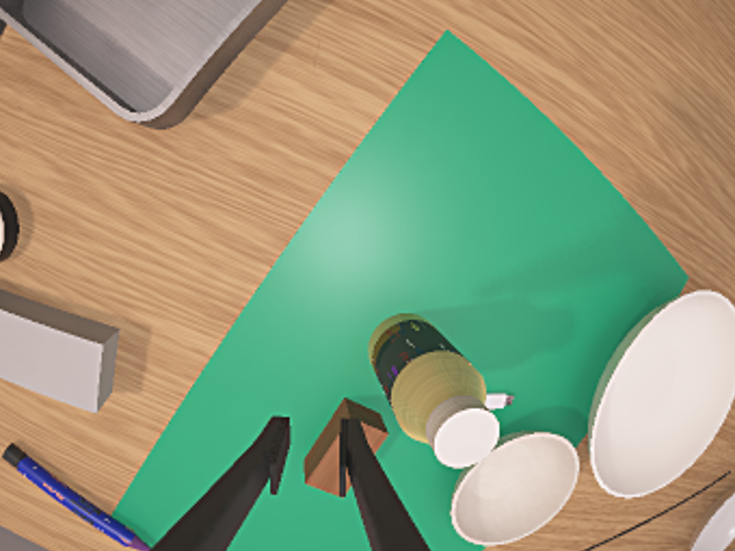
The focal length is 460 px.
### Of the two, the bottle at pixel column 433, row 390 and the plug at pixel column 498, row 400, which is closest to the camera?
The bottle sits closer.

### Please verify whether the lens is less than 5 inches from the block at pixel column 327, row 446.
No

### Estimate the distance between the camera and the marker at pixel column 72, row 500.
It's roughly 10.4 inches from the lens.

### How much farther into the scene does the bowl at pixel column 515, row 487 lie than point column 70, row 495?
Around 2.7 inches, I think.

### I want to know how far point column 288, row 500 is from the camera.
Approximately 12.0 inches.

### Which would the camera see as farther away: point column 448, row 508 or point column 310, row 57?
That would be point column 448, row 508.

